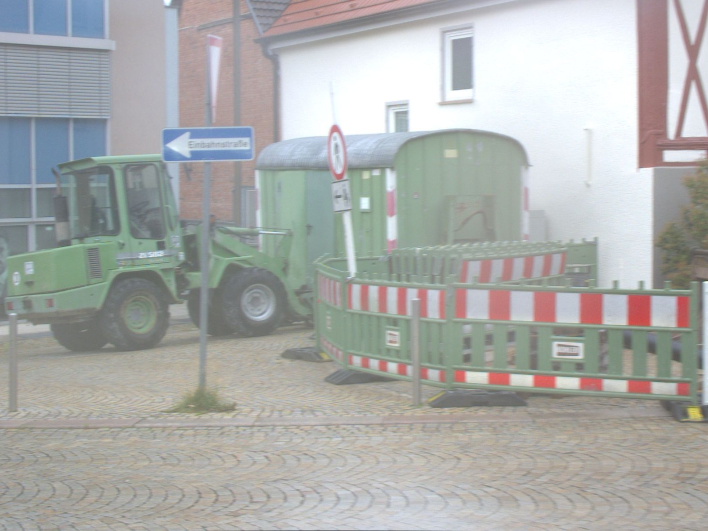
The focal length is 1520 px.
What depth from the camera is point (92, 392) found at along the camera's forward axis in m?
15.2

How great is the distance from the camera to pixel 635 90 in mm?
21325

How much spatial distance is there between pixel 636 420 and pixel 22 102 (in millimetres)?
22179

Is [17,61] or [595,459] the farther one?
[17,61]

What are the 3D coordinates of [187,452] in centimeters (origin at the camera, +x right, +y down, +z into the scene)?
(-127, 142, 1155)

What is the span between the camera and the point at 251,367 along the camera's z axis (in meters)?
17.0

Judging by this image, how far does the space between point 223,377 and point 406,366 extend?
2.77 m

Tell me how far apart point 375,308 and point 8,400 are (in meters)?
3.71

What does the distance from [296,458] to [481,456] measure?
54.0 inches

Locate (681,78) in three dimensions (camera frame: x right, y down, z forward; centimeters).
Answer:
(449, -254, 2089)

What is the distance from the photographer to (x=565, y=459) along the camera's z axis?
35.0 feet

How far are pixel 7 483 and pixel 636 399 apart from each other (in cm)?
518

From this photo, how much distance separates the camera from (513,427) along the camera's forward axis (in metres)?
12.4

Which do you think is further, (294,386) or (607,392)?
(294,386)

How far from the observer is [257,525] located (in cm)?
875

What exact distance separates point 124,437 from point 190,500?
3.01m

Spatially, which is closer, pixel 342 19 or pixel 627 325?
pixel 627 325

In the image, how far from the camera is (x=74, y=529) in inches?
343

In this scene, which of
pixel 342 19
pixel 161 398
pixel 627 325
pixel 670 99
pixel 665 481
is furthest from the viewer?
pixel 342 19

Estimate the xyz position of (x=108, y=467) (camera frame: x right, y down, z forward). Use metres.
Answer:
(-1.75, 1.44, 10.81)

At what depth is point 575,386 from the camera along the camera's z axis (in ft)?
41.5

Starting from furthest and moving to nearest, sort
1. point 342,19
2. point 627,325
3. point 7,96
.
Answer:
point 7,96, point 342,19, point 627,325

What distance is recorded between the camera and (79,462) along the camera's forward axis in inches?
442
